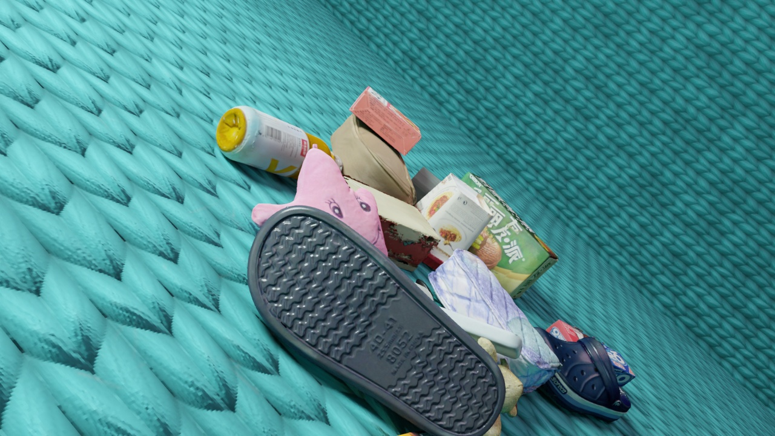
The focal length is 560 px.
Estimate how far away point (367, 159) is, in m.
0.846
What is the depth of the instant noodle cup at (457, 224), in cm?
88.4
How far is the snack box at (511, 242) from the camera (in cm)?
107.4
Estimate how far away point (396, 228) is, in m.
0.720
